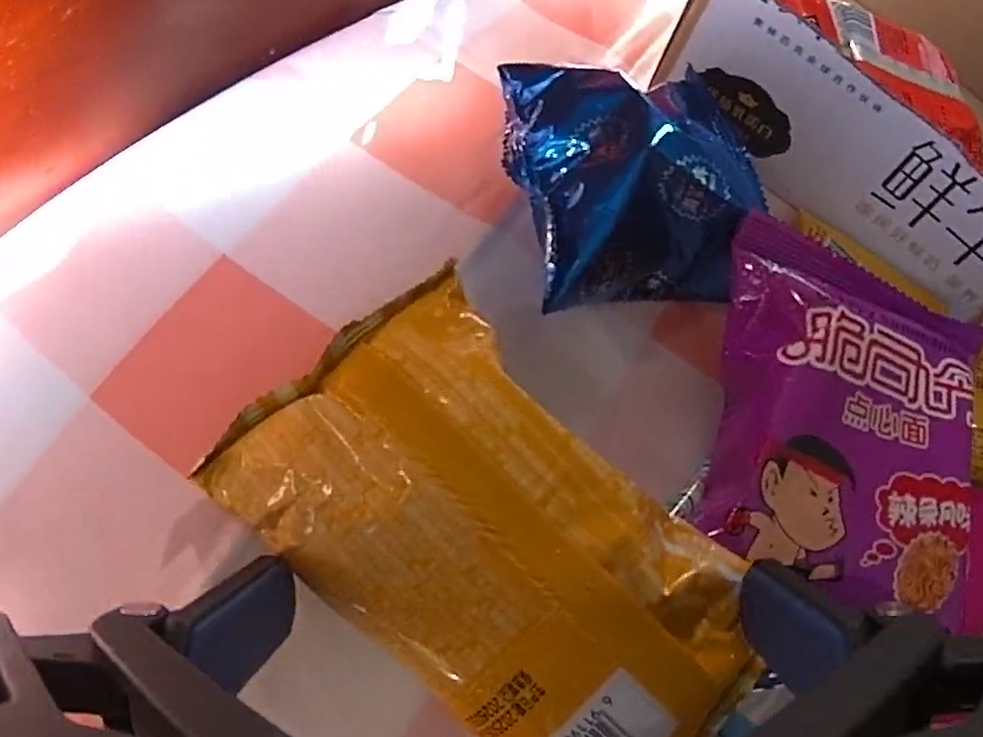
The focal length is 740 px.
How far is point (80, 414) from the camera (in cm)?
16.2
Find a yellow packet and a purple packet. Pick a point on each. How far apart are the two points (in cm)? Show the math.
Yellow packet: at (563, 614), depth ≈ 13.5 cm
Purple packet: at (838, 461), depth ≈ 16.8 cm
Gap in the image plane ≈ 7.4 cm
Depth gap = 16.8 − 13.5 = 3.3 cm
Distance = √(gap in the image plane² + depth gap²) = √(7.4² + 3.3²) = 8.1 cm
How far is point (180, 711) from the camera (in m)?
0.072
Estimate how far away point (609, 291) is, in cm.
19.9
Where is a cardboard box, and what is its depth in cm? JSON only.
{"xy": [866, 166], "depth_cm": 22.5}
